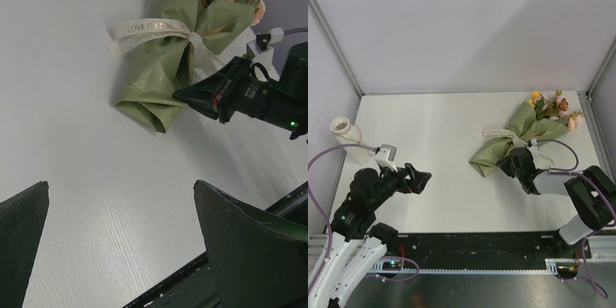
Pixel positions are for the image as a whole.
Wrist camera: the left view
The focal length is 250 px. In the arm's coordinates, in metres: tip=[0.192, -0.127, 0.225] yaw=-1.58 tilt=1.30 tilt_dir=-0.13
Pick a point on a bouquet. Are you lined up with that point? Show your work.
Bouquet: at (163, 76)
Where the gripper would land if lowered vertically: (58, 228)
Offset right in the image ≈ 0.159 m
Offset up in the image ≈ 0.269 m
Image right, in the arm's axes = (cos(yaw), sin(yaw)) = (cos(-1.58), sin(-1.58)) = (-0.009, -1.000)
Image up, in the arm's axes = (-sin(yaw), cos(yaw)) = (1.000, -0.009)
Move = offset right × image right + offset up × image up = 0.159 × (-0.009, -1.000) + 0.269 × (1.000, -0.009) = (0.268, -0.161) m
Goal = tip + move = (0.192, -0.127) + (0.268, -0.161) = (0.460, -0.288) m
Distance to move = √(0.268² + (-0.161)²) = 0.313 m
Lined up (within 0.02 m)? 0.313 ≥ 0.02, so no
